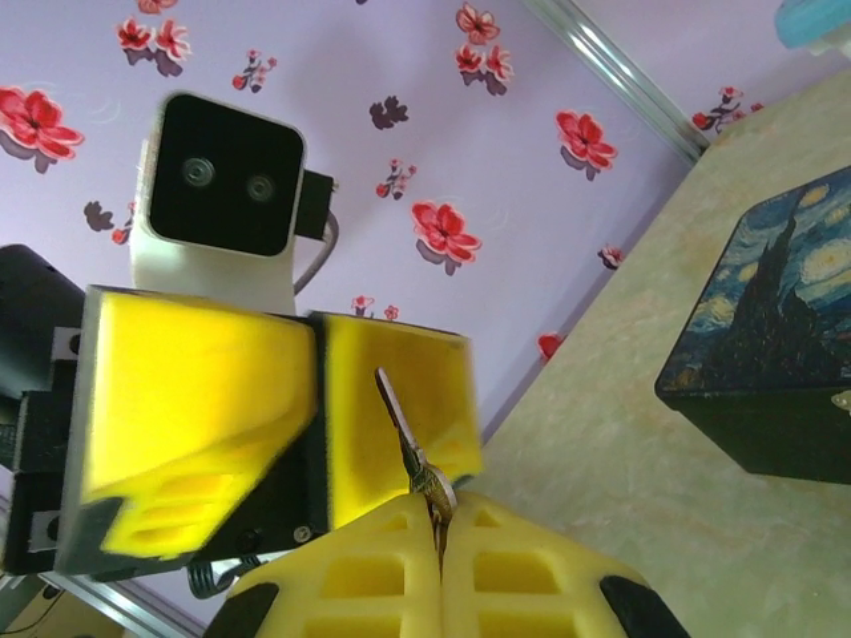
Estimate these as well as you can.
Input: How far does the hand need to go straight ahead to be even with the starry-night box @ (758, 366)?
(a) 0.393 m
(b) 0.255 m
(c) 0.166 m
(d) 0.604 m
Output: c
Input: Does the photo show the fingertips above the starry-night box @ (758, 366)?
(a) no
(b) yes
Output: a
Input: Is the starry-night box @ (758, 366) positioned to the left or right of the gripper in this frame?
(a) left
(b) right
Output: b
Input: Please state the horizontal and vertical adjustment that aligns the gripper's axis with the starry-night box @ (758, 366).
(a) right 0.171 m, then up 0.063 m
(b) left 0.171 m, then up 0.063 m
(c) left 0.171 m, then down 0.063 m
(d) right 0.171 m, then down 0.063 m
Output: d
